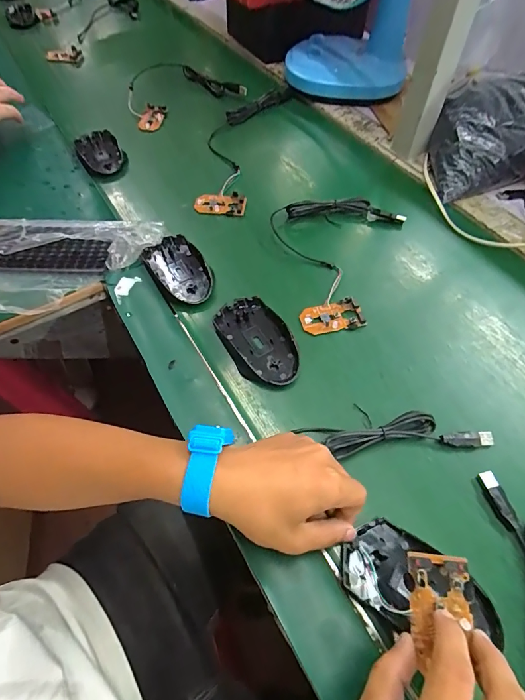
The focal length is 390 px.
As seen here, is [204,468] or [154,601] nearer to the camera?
[204,468]

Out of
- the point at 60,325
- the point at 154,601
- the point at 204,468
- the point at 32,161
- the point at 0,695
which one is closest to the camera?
the point at 204,468

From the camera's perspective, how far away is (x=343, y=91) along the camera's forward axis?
2.307 feet

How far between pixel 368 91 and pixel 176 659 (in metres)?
0.868

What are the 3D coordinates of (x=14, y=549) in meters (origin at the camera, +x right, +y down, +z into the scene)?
(-0.508, 0.408, 0.801)

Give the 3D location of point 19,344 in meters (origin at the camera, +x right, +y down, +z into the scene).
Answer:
(-0.308, -0.007, 0.496)

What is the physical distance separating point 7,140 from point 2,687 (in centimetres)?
69.6

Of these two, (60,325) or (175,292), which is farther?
(60,325)

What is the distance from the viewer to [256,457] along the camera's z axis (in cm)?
27.7

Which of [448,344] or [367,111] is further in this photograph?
[367,111]

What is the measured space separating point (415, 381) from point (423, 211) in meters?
0.271

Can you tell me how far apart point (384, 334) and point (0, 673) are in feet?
1.459

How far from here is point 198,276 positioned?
466 millimetres

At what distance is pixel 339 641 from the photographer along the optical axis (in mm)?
276

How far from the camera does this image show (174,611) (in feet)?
1.362

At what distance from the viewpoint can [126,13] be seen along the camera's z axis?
0.965 m

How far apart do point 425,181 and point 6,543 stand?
3.335ft

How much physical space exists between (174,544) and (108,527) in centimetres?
10.2

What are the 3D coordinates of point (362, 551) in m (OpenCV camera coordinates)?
(0.078, 0.157, 0.304)

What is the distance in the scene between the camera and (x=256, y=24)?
79.0cm

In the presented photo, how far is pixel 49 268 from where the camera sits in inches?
18.45

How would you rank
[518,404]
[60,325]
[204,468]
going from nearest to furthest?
1. [204,468]
2. [518,404]
3. [60,325]

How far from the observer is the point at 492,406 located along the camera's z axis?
38.4 cm
